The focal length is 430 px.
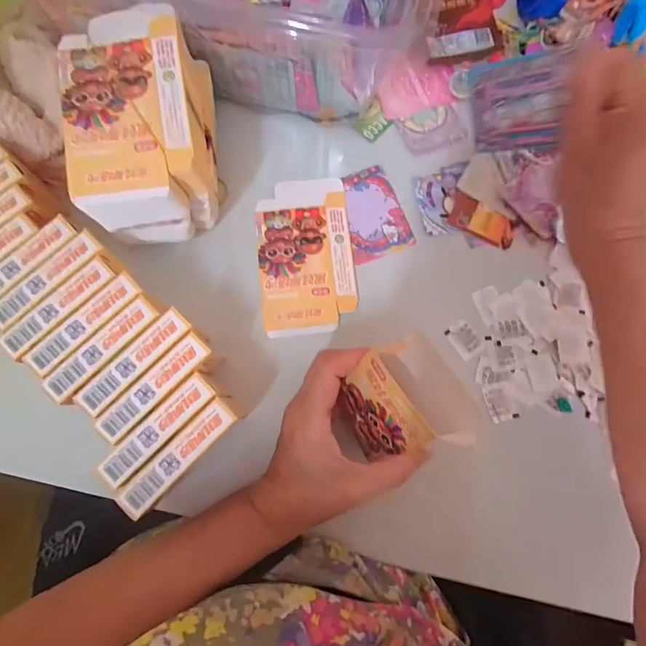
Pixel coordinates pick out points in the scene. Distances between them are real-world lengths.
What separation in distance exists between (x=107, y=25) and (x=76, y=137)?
85 mm

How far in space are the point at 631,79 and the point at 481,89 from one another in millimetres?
102

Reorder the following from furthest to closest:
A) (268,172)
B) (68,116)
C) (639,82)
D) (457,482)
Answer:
(268,172)
(457,482)
(68,116)
(639,82)

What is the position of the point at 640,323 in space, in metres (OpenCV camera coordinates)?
(0.190, 0.000, 0.255)

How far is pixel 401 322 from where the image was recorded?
37.4 centimetres

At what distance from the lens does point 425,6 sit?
1.374ft

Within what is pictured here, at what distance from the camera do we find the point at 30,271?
30.4cm

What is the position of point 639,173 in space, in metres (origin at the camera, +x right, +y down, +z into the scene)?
(0.179, -0.085, 0.242)

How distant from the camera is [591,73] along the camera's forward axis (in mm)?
254

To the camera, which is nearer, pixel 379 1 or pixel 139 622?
pixel 139 622

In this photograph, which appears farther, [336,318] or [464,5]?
[464,5]

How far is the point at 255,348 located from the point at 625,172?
0.281 m

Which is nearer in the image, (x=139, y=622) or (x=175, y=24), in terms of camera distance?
(x=139, y=622)

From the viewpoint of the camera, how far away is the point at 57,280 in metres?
0.304

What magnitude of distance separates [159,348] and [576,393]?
1.108 feet

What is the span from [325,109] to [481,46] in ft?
0.574

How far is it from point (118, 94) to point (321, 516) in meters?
0.315

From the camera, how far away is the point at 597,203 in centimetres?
25.8

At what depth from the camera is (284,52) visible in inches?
13.35

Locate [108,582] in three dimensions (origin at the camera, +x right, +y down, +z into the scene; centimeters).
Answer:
(-13.1, 15.9, 26.1)

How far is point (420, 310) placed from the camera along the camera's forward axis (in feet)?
1.235

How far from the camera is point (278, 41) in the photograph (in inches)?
13.03

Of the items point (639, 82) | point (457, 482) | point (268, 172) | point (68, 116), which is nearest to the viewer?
point (639, 82)
